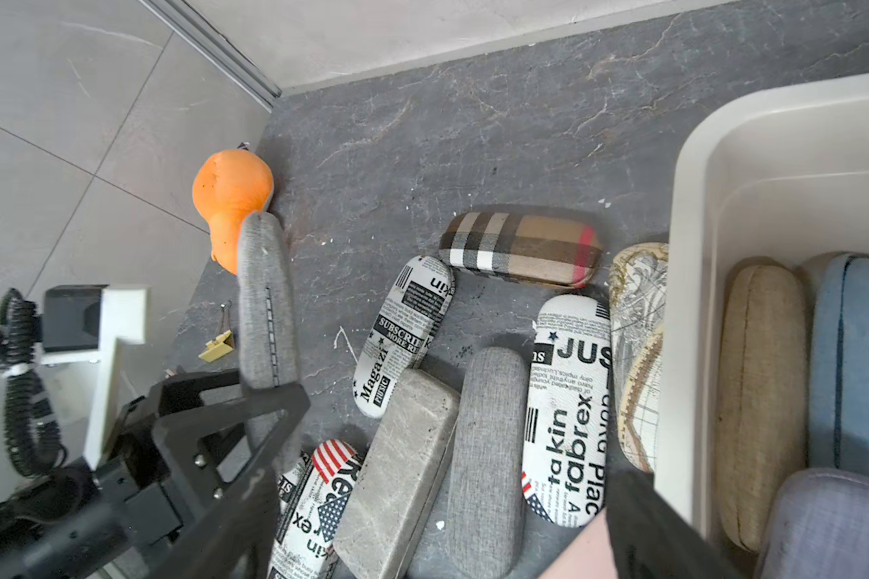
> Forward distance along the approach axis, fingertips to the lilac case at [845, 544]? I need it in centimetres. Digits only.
5.6
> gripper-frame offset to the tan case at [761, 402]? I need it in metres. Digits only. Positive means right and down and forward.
0.177, 0.099, 0.122
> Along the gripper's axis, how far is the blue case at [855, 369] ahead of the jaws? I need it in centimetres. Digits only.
12.0
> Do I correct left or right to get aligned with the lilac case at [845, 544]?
right
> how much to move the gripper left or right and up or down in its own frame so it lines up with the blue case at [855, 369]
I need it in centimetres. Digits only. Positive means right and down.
21.9, 7.5
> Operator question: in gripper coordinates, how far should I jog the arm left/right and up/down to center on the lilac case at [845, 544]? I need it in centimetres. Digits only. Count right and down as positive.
17.7, 11.3
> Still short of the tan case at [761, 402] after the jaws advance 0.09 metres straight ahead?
Yep.
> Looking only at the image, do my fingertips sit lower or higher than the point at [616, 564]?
Higher.
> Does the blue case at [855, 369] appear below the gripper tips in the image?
Nope.
